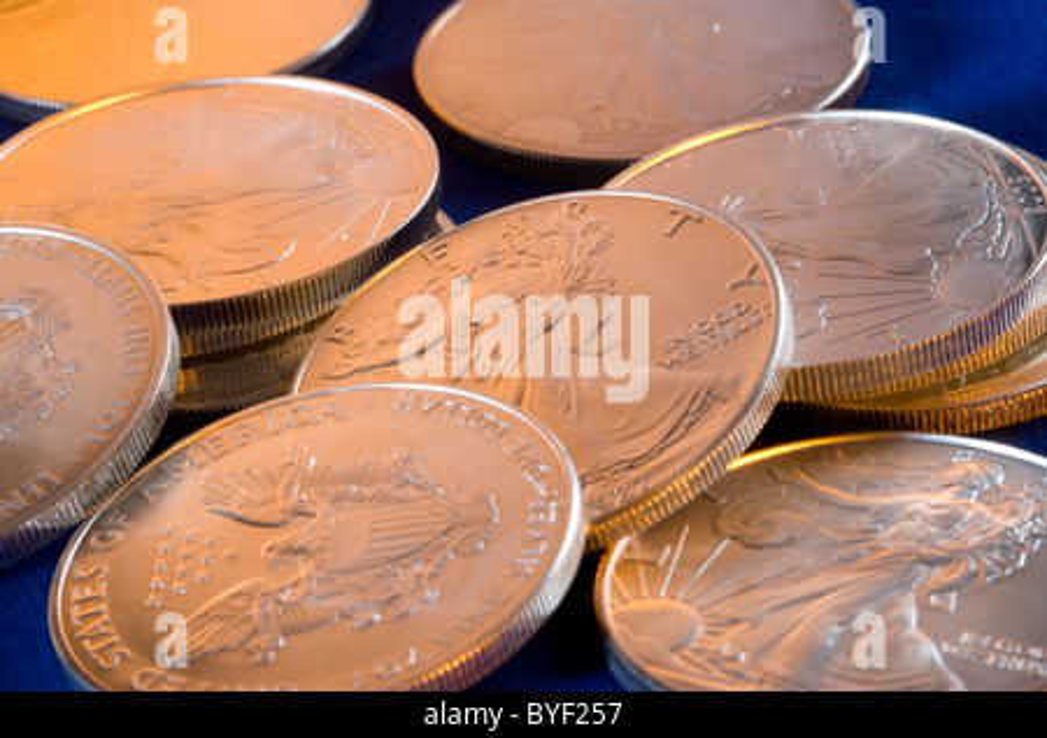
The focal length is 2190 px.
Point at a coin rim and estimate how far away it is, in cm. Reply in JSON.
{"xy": [461, 660], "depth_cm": 16.2}
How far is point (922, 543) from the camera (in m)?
0.174
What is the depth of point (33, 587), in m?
0.189
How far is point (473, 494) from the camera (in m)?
0.174
